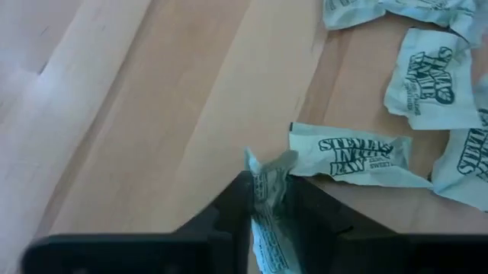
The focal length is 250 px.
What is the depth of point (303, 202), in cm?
7.6
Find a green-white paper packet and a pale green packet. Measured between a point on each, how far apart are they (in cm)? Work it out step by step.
Green-white paper packet: pixel (361, 157), depth ≈ 9.7 cm
Pale green packet: pixel (346, 12), depth ≈ 11.9 cm
Difference in the image plane ≈ 6.9 cm
Depth difference = 11.9 − 9.7 = 2.2 cm
Straight-line distance = √(difference in the image plane² + depth difference²) = √(6.9² + 2.2²) = 7.2 cm
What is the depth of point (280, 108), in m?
0.12
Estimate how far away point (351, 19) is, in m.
0.12
